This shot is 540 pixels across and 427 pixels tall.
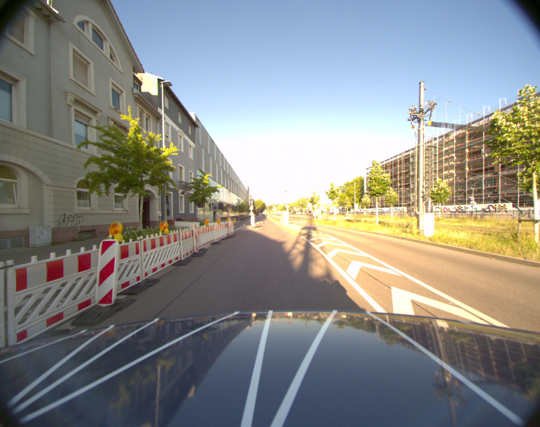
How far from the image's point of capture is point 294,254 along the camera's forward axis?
769 centimetres

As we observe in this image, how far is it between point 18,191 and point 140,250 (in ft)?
29.6

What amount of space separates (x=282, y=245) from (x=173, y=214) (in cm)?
1655

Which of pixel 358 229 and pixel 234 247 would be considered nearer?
pixel 234 247

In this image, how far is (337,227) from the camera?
19.6 meters

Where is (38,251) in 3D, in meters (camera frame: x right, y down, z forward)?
(-10.25, 1.57, 8.36)

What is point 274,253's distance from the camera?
8023 mm

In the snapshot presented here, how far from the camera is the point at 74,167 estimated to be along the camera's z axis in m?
10.4

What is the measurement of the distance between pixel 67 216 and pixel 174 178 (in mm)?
12621

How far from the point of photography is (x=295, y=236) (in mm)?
13592

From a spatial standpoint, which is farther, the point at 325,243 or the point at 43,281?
the point at 325,243

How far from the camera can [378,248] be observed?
27.8 feet

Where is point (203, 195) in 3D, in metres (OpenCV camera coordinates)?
(-6.93, -2.03, 19.36)

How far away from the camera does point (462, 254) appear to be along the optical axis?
6537 mm

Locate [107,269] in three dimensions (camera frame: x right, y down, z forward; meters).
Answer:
(-2.61, 0.86, 3.03)

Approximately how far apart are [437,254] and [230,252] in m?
8.09

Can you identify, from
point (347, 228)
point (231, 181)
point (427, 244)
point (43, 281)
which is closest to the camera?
point (43, 281)

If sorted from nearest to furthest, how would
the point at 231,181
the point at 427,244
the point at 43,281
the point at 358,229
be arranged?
the point at 43,281, the point at 427,244, the point at 358,229, the point at 231,181

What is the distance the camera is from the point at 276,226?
2447 centimetres

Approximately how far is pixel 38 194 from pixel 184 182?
1470 cm

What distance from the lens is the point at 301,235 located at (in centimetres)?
1315

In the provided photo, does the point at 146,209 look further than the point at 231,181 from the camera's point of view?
No

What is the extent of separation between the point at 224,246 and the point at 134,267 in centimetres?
607
